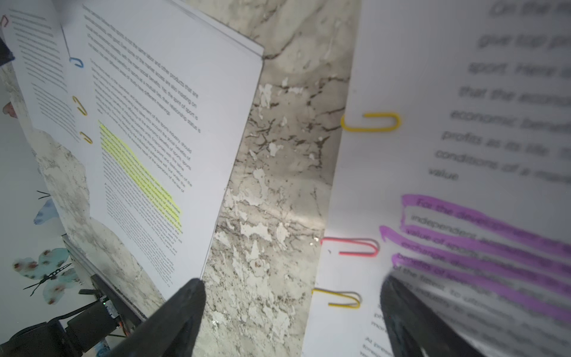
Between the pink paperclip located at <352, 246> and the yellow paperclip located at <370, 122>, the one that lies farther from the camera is the pink paperclip.
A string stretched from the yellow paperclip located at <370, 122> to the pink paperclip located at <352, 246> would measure 56 mm.
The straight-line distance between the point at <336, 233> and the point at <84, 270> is 709 mm.
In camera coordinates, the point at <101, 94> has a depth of 188 mm.
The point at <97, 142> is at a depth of 226 mm.
